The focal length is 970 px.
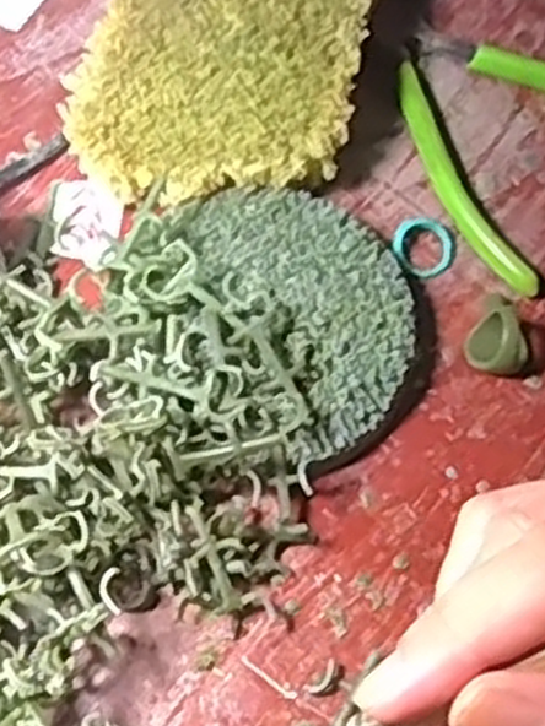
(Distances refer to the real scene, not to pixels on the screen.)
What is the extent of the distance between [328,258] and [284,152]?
4.2cm

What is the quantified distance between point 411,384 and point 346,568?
7.1 cm

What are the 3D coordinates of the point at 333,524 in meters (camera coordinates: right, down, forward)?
(0.020, 0.053, 0.319)

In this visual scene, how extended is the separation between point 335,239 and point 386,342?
1.64 inches

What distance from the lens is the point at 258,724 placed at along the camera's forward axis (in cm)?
29.1

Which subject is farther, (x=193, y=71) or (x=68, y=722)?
(x=193, y=71)

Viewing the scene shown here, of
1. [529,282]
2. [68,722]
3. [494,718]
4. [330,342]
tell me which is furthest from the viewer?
[529,282]

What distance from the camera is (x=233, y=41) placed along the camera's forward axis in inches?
13.66

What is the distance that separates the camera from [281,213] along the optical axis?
0.346 m

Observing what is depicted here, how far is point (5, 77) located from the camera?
1.268 feet

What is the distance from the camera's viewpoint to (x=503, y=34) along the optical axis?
41.3 cm

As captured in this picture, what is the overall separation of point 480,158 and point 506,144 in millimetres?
13

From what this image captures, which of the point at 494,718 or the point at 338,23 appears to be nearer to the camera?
the point at 494,718

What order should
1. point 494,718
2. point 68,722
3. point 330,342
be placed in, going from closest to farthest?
point 494,718, point 68,722, point 330,342

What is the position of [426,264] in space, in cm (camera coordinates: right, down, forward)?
(5.6, -3.6, 36.5)

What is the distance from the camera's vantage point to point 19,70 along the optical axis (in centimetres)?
39.0

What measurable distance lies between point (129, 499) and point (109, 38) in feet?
0.547

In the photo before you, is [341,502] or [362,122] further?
[362,122]

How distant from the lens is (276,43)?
34.7 centimetres

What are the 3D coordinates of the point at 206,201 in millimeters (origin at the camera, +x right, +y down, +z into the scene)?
(-24, -57, 348)

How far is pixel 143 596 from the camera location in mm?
304

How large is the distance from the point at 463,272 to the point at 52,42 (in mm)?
191

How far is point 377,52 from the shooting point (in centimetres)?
39.3
